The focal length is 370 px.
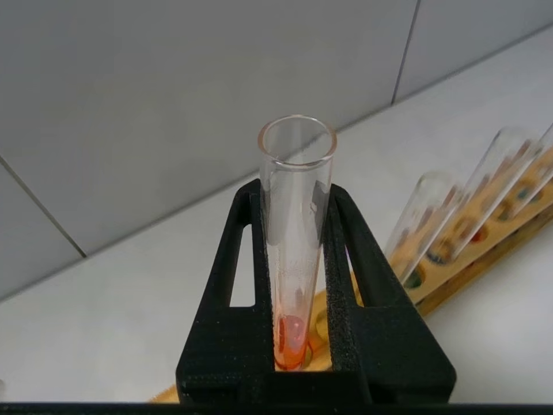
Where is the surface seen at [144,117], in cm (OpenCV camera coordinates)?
(-10.7, -7.2, 29.4)

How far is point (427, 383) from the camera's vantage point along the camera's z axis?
0.217ft

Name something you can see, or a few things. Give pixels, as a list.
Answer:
- tube (296, 230)

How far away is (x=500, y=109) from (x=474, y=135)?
6.6 cm

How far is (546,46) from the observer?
0.569 metres

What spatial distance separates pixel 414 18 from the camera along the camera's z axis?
393mm

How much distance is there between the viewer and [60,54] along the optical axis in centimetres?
23.2

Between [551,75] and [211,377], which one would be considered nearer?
[211,377]

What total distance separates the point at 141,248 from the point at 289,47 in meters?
0.242

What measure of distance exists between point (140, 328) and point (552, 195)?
35.1cm

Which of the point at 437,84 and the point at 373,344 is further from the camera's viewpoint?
the point at 437,84

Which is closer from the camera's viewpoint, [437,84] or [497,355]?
[497,355]

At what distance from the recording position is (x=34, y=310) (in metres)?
0.339

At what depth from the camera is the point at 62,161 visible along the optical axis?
279mm

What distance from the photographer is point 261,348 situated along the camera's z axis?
0.074m

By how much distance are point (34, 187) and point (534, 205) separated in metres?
0.381

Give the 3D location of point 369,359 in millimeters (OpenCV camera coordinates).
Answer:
(17, 28, 71)

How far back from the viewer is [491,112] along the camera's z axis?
48.1cm
